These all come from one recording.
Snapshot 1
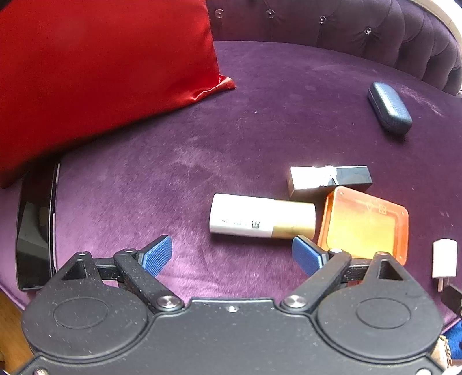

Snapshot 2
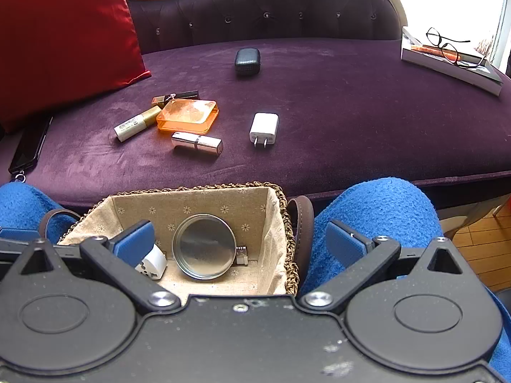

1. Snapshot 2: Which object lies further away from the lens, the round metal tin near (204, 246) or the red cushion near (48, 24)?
The red cushion
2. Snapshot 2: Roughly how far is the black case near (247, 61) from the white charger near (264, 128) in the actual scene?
18.3 centimeters
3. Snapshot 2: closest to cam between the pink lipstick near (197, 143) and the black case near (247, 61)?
The pink lipstick
